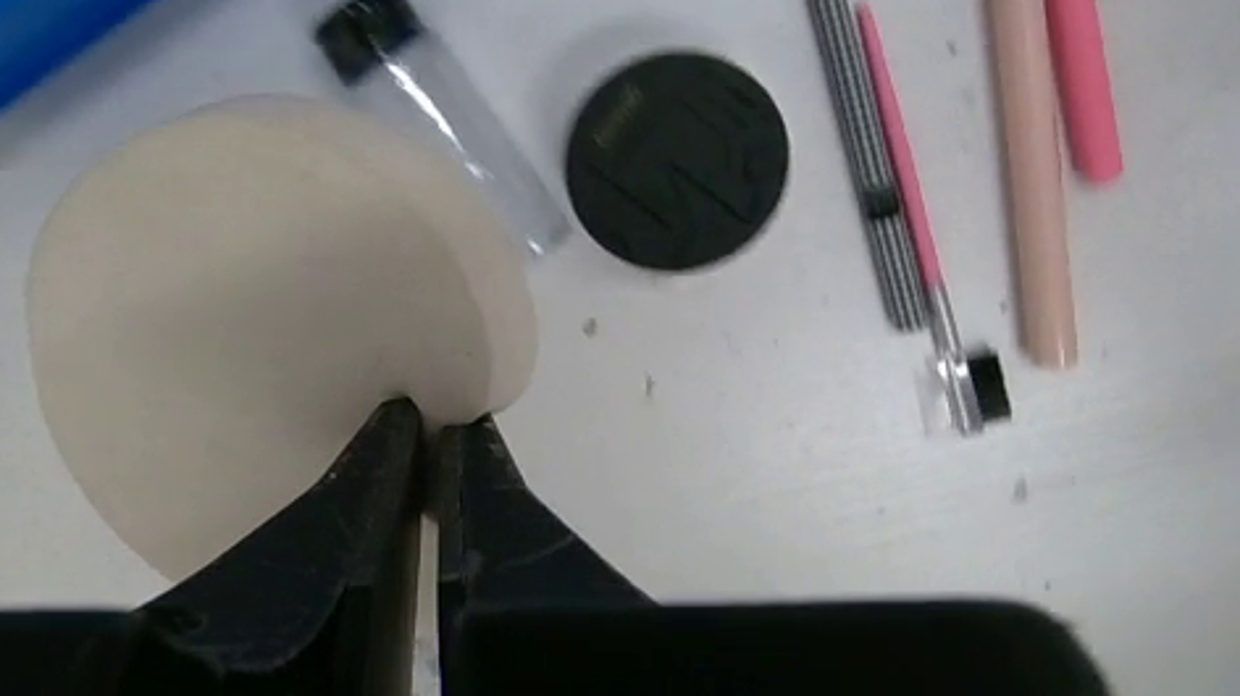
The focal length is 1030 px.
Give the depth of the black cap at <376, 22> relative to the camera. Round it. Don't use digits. twenty-nine centimetres
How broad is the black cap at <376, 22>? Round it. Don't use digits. two centimetres
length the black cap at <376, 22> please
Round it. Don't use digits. three centimetres
